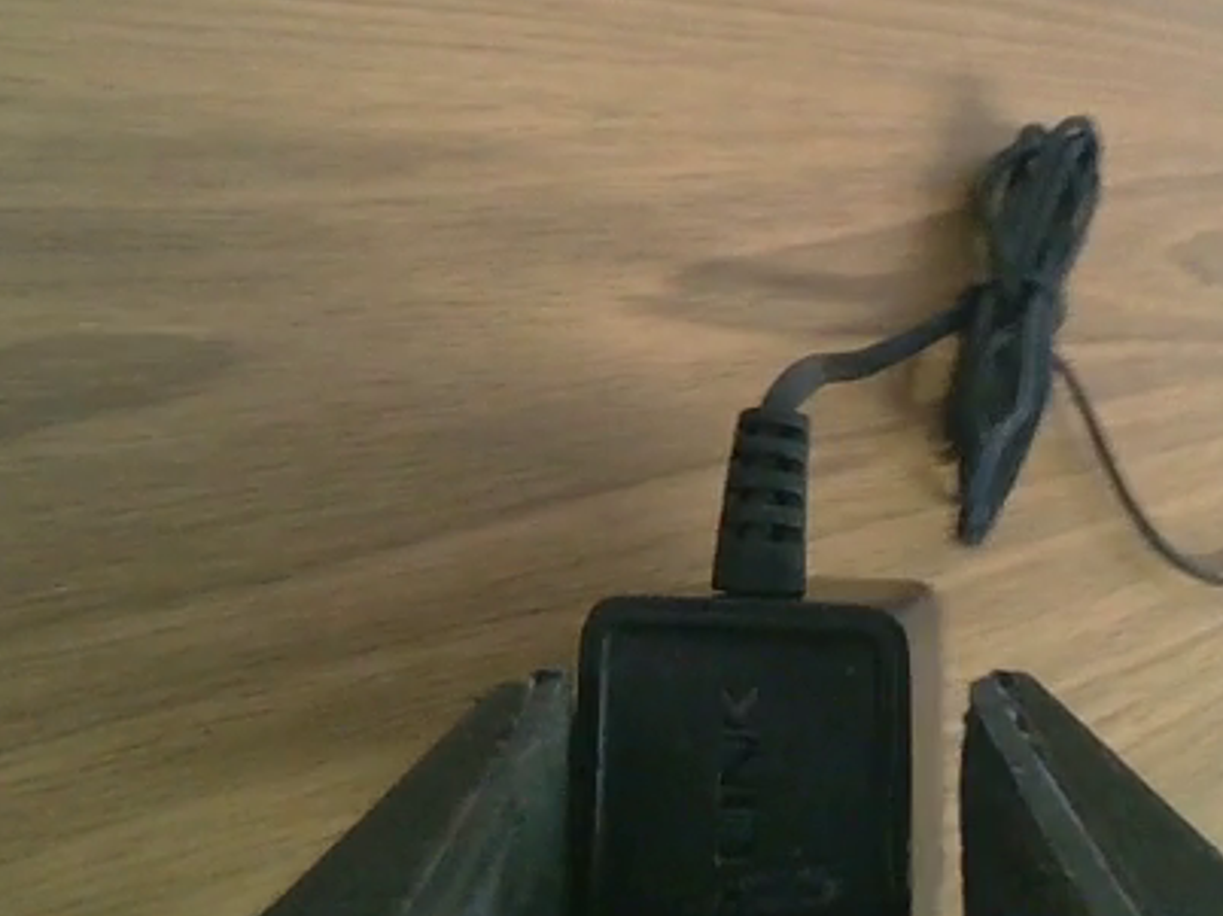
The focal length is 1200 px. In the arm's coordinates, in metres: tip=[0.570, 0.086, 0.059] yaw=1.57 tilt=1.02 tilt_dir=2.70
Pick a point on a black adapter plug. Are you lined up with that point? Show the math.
Black adapter plug: pixel (756, 789)
Where the gripper would land, going straight down: (765, 751)
Gap right in the picture ~ -0.004 m
Gap up in the picture ~ -0.003 m
Picture right, in the arm's axes = (cos(yaw), sin(yaw)) = (cos(1.57), sin(1.57)) = (0.001, 1.000)
Picture up, in the arm's axes = (-sin(yaw), cos(yaw)) = (-1.000, 0.001)
Move = gap right * picture right + gap up * picture up = -0.004 * (0.001, 1.000) + (-0.003) * (-1.000, 0.001) = (0.003, -0.004) m
Target = tip + move = (0.570, 0.086) + (0.003, -0.004) = (0.573, 0.082) m
Length of the move = sqrt(0.003**2 + (-0.004)**2) = 0.005 m
Lined up (within 0.02 m)? 0.005 < 0.02, so yes
